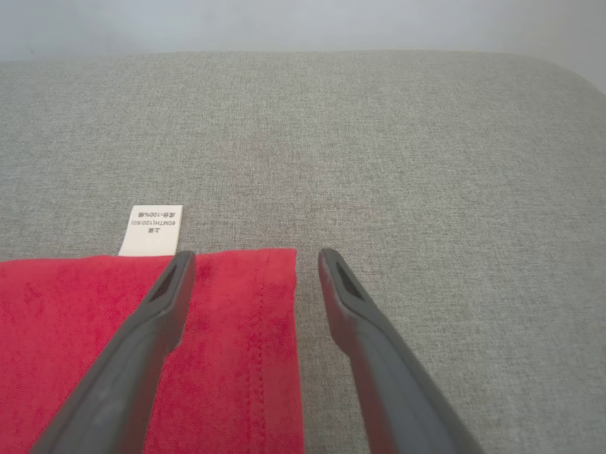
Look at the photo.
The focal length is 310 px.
- What distance separates the white label at (153,226) from the camera, in m?
= 0.153
- Is the width of the white label at (153,226) above 0.01 meters? Write 1 for yes and 0 for no.
= 1
